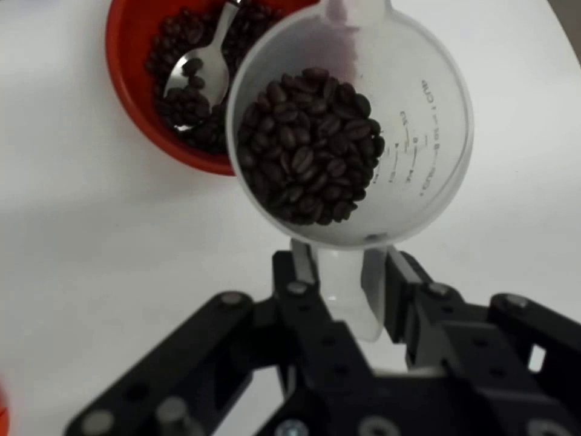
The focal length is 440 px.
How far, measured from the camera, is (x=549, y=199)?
416 millimetres

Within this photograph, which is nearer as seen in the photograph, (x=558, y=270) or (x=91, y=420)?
(x=91, y=420)

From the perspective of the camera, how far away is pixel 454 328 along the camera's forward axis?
10.7cm

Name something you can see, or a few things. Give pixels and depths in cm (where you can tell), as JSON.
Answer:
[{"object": "bowl", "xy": [130, 72], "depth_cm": 27.9}, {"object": "clear jar", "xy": [417, 140]}]

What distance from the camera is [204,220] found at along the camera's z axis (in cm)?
33.8

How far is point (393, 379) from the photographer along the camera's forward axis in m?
0.10

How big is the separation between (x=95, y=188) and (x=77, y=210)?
0.02 m

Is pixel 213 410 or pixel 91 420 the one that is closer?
pixel 91 420

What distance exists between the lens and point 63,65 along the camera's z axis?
316 millimetres

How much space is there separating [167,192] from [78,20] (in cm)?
14.3

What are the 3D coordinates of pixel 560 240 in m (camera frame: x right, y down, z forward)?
(0.241, 0.020, 0.418)

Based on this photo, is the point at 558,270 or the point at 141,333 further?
the point at 558,270

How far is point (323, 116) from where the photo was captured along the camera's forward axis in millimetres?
196

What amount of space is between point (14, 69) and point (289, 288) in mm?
296

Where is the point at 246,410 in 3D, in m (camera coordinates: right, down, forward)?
(-0.034, 0.149, 0.342)

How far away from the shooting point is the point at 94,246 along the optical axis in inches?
12.47

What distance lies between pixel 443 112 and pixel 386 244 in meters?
0.06

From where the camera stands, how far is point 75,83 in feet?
1.04
